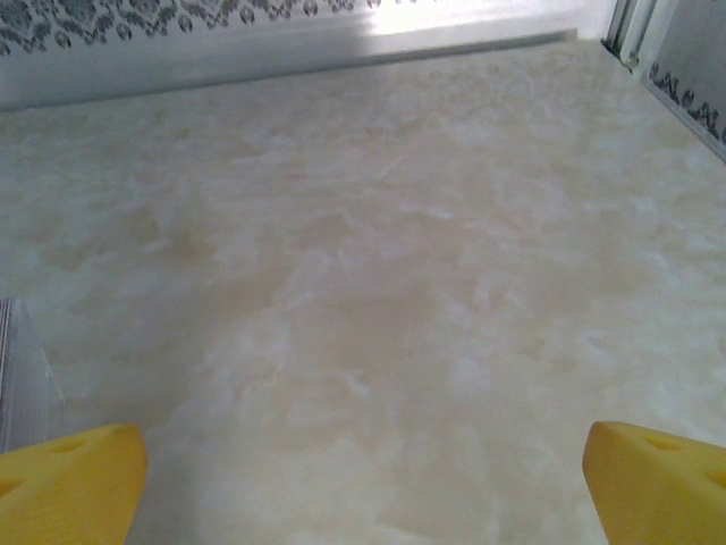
Operator: closest to cam between point (414, 323) and point (571, 477)?
Robot: point (571, 477)
Operator: Checking: how far is point (56, 263) from my camera right now in cm?
Robot: 27.3 cm
Operator: Between point (334, 320) and point (56, 263), how far is it in cm?
Robot: 18.4 cm
